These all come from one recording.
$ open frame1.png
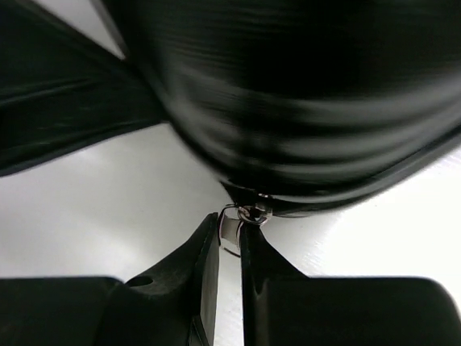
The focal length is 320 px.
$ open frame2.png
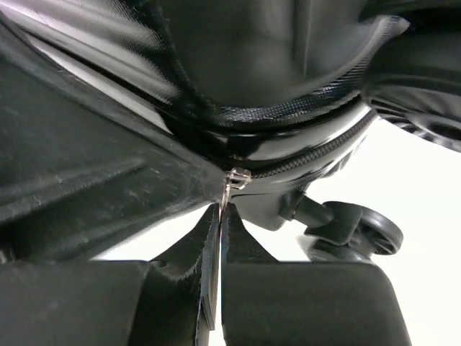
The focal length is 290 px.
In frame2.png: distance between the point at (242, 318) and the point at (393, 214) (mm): 229
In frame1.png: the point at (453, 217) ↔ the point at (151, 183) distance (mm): 227
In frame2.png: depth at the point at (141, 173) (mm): 96
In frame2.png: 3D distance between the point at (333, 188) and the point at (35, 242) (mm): 212
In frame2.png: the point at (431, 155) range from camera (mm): 236
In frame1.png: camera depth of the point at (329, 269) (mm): 224
